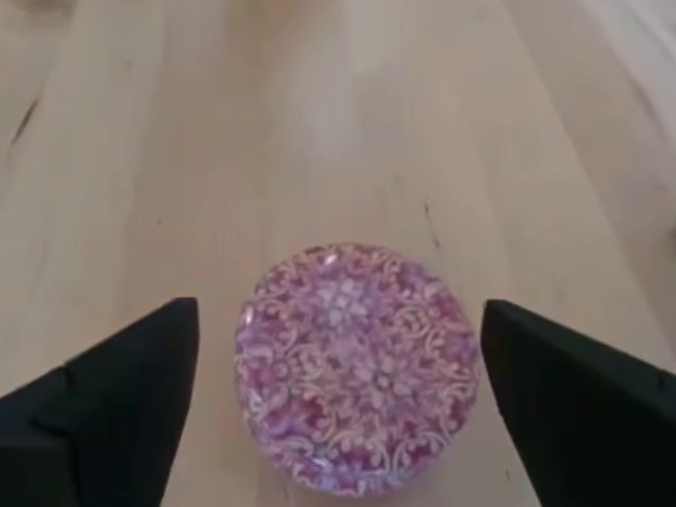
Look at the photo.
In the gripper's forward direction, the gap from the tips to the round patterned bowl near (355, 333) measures 2 cm.
